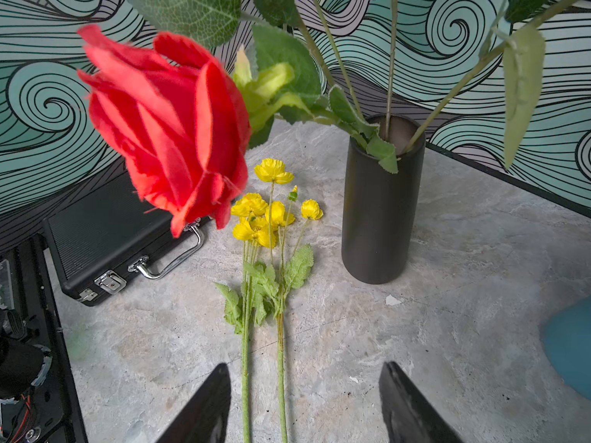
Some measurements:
Prompt: Would a block dropped immediately to the image-right of the black vase crowd the space between the black vase and the shiny metal handle?
Response: No

Prompt: When pixel columns are numbered from the right, which object has the smaller column index, the black vase or the shiny metal handle?
Response: The black vase

Prompt: When rendering a z-buffer whose values increase with distance from the camera, which has the larger value, the shiny metal handle or the black vase?
Response: The shiny metal handle

